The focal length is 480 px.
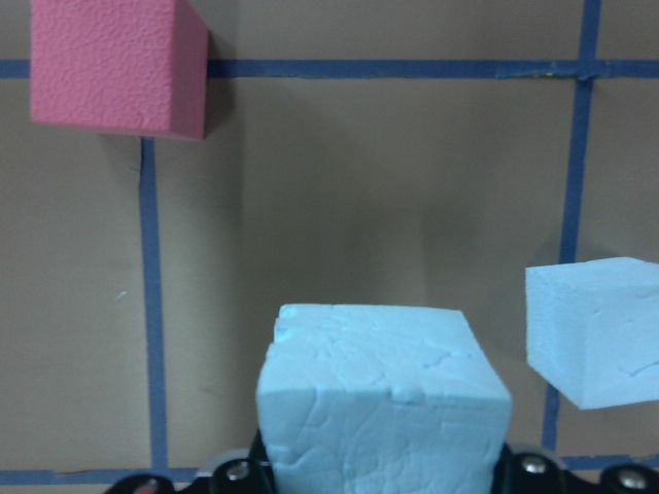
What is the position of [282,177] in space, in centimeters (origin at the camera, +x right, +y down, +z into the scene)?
(-2.8, -4.0, 26.9)

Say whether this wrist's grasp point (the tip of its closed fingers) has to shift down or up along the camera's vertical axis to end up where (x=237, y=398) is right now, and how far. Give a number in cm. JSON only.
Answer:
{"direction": "down", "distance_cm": 3.3}

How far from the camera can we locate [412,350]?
12.8 centimetres

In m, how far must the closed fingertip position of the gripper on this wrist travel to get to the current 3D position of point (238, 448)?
0.163

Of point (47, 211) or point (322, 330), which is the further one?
point (47, 211)

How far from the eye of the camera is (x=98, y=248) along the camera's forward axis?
0.271 meters

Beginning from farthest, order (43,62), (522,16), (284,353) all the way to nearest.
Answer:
(522,16)
(43,62)
(284,353)

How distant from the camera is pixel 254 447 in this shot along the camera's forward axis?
117 millimetres

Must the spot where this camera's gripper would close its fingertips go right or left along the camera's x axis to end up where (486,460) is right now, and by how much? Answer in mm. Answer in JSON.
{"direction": "right", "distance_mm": 24}

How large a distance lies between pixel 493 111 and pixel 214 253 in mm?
177

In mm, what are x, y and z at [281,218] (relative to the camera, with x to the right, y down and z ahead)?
(-29, -17, 272)

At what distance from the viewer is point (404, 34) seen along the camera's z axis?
0.850ft

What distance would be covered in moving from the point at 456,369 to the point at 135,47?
7.01 inches

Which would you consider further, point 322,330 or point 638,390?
point 638,390

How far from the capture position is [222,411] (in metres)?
0.288

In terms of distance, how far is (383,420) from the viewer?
11.1cm

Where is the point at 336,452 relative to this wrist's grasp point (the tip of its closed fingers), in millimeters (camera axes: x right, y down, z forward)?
(-12, -9, -48)

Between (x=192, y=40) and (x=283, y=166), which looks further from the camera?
(x=283, y=166)

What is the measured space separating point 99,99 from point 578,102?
0.246 metres

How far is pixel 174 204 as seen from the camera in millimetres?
269

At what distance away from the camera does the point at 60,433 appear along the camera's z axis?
0.287 meters

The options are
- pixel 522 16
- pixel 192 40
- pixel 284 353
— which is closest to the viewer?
pixel 284 353

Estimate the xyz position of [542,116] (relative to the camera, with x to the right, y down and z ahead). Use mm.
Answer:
(118, -74, 268)

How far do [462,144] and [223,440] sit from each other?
22.6 centimetres

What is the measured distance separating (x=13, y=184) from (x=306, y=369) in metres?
0.234

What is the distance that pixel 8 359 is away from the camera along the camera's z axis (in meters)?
0.279

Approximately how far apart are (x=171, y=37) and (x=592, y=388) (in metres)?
0.249
